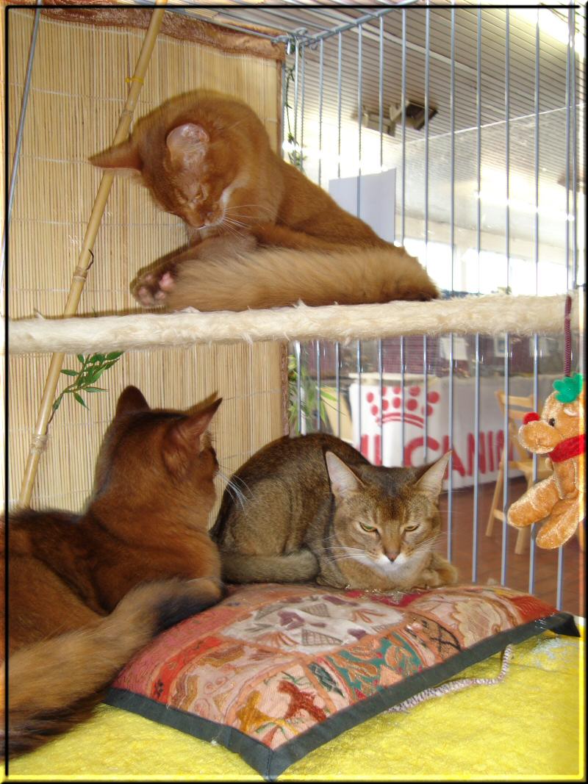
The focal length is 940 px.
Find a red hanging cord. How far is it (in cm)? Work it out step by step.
Position in the image: (567, 336)
Edges: (567, 375), (568, 294)
Size in the image = √((568 - 567)² + (375 - 294)²) = 81 px
Actual size ≈ 6.0 cm
Depth = focal length · actual size / size in the image = 940 · 6.0 / 81 = 69.6 cm
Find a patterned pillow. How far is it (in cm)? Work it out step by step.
Position in the image: (317, 662)
Edges: (106, 701), (568, 615)
Size in the image = √((568 - 106)² + (701 - 615)²) = 470 px
Actual size ≈ 41.9 cm
Depth = focal length · actual size / size in the image = 940 · 41.9 / 470 = 83.8 cm
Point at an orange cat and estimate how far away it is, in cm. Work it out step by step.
Position in the image: (250, 217)
Edges: (128, 139), (431, 297)
Size in the image = √((431 - 128)² + (297 - 139)²) = 342 px
Actual size ≈ 33.9 cm
Depth = focal length · actual size / size in the image = 940 · 33.9 / 342 = 93.2 cm
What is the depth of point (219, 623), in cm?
88.9
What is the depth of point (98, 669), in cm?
78.8
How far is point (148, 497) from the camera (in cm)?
91.6
